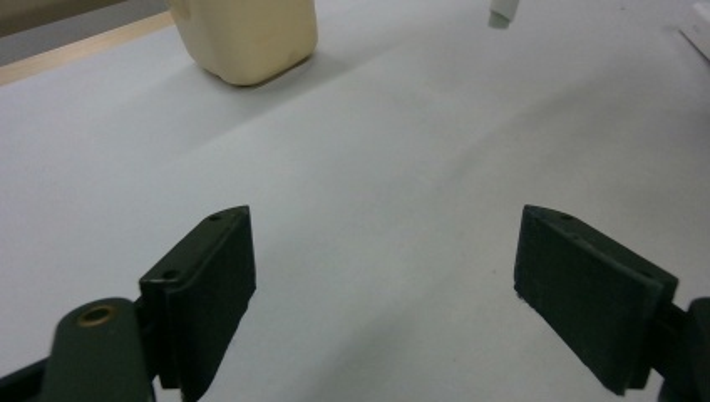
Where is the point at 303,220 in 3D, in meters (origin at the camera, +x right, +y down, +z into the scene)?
(-0.026, 0.010, 0.186)

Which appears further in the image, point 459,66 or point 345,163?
point 459,66

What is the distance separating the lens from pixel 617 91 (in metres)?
0.243

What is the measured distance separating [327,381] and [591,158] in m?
0.184

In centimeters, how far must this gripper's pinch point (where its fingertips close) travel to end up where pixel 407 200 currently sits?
8.0

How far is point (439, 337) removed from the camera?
14.4cm

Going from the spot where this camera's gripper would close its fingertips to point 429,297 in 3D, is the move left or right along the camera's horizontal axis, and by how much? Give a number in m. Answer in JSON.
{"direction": "right", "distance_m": 0.022}

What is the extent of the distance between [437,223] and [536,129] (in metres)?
0.098

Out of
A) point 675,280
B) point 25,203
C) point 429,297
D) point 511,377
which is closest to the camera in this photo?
point 675,280

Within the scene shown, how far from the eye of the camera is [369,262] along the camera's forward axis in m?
0.168

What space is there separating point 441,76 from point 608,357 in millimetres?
230

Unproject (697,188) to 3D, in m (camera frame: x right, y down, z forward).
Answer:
(0.177, -0.007, 0.186)

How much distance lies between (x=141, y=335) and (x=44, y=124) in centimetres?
27.1

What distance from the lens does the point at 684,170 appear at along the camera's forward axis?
19.4 cm

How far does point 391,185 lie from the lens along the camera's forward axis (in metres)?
0.198

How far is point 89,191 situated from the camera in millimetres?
207

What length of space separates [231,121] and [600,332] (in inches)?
9.00

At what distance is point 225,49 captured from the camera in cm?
23.5

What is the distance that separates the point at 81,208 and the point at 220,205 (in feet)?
0.259

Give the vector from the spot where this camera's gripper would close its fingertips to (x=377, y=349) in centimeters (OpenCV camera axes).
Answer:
(-0.1, 5.1, 2.9)

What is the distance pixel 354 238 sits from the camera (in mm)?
177

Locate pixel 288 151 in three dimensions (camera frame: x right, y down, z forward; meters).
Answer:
(-0.040, -0.030, 0.220)

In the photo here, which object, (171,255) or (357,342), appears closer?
(171,255)

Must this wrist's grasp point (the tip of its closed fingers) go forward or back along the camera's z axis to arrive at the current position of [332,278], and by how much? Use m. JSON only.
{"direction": "forward", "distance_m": 0.050}

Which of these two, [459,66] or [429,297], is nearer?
[429,297]

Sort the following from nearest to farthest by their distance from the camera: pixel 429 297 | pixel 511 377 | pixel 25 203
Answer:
pixel 511 377
pixel 429 297
pixel 25 203

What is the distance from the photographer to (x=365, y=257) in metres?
0.170
